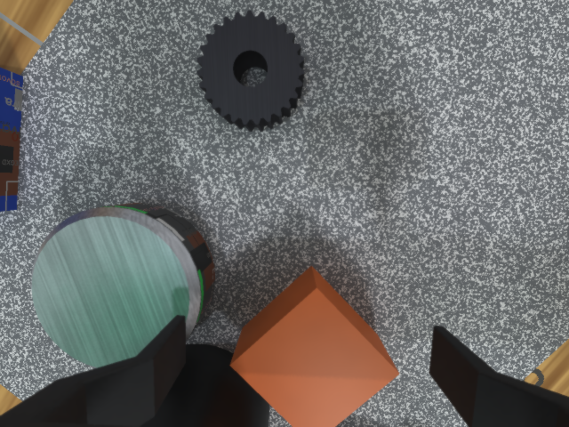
From the viewpoint of this photo, the can at pixel (120, 280) is 0.132 m away.
From the viewpoint of this photo, the block at pixel (312, 355) is 0.134 m away.
The direct distance between the block at pixel (312, 355) and the can at pixel (120, 280) works out to 0.099 m.
The camera sees point (181, 221) at a depth of 0.152 m.
The gear at pixel (244, 54) appears at a camera distance of 0.136 m.
Between point (303, 387) and point (520, 200), the nearer to the camera turns out to be point (303, 387).
